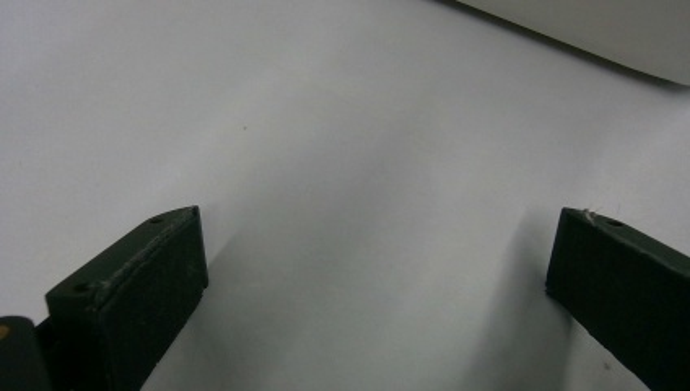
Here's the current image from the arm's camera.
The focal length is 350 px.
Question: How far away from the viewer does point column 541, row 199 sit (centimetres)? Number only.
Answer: 11.2

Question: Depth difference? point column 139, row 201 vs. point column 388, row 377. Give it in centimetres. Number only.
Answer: 2.1

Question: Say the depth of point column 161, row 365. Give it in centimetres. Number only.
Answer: 8.3

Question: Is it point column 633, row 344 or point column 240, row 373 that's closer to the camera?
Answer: point column 633, row 344

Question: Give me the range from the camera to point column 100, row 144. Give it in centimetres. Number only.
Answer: 12.3

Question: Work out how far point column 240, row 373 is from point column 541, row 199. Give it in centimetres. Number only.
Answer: 10.3

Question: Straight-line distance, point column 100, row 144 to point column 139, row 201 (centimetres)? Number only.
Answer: 3.0

